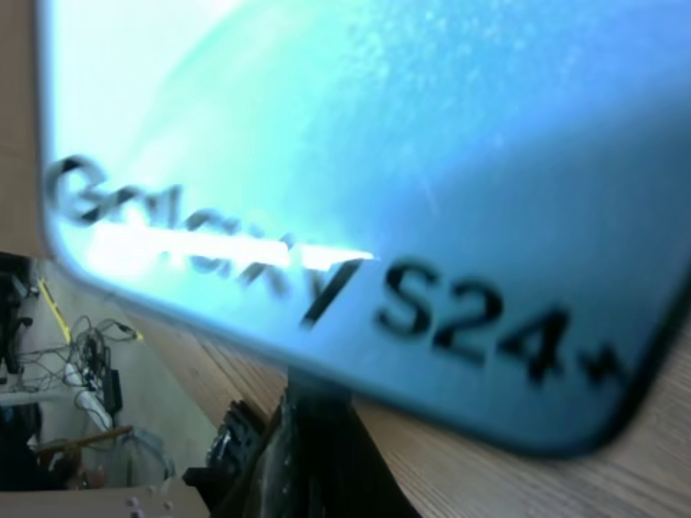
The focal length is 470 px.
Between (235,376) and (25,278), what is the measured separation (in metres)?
3.746

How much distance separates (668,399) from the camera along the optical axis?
1.079 ft

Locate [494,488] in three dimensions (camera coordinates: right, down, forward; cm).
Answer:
(12.2, 18.8, 38.6)

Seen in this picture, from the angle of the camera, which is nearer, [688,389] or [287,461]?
[287,461]

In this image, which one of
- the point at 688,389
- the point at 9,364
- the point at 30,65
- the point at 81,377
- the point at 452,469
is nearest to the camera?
the point at 688,389

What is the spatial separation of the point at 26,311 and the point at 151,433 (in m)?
1.987

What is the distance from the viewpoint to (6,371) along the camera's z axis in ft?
10.959

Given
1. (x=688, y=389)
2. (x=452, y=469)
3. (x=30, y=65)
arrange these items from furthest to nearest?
(x=30, y=65) > (x=452, y=469) > (x=688, y=389)

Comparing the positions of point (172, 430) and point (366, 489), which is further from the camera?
point (172, 430)

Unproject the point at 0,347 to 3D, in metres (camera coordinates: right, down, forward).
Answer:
(-2.553, 0.656, 3.345)

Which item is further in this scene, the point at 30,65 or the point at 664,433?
the point at 30,65

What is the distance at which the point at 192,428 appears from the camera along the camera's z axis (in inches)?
77.96

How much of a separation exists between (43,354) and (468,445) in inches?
135.96

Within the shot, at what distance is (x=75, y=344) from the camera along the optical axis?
2801 mm

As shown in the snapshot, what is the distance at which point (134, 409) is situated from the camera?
228.4cm

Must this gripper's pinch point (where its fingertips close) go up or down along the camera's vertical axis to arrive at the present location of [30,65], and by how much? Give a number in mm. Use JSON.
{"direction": "up", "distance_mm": 295}

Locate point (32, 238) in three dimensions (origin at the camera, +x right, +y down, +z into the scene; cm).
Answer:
(-49.0, -3.3, 71.0)

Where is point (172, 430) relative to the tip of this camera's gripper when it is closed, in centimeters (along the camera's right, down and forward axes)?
(-77.4, 73.6, 196.8)

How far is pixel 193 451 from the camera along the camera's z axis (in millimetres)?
1952

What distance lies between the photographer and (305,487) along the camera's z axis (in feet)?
0.208

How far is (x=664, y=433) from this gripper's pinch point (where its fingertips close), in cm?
33.3

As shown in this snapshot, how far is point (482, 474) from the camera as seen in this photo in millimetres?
394

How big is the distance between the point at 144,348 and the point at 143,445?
45.8 centimetres

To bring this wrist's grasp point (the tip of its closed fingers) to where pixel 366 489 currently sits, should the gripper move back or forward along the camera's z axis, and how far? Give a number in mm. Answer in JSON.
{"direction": "back", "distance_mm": 33}

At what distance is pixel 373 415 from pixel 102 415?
8.086 feet

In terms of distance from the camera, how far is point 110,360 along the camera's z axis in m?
2.513

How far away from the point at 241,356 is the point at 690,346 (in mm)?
467
